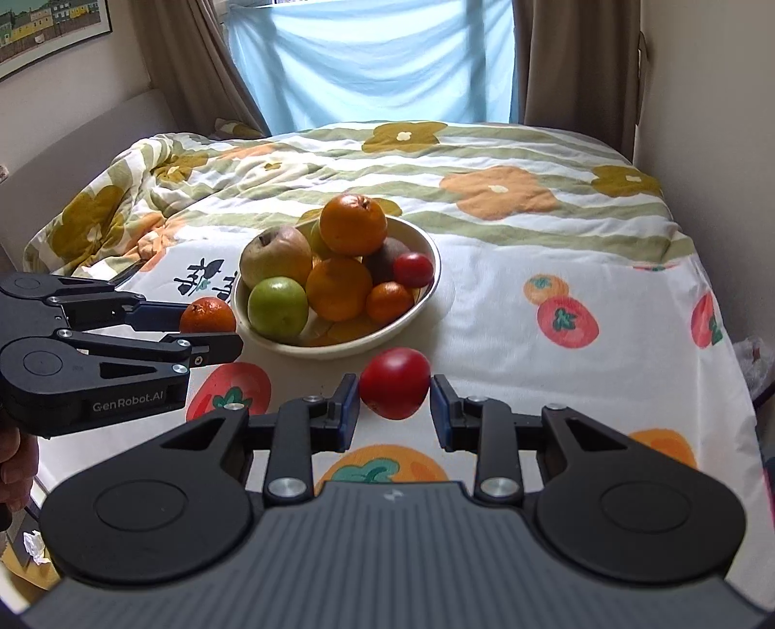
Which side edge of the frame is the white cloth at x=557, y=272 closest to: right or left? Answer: Right.
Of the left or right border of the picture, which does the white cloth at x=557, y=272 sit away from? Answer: Left.
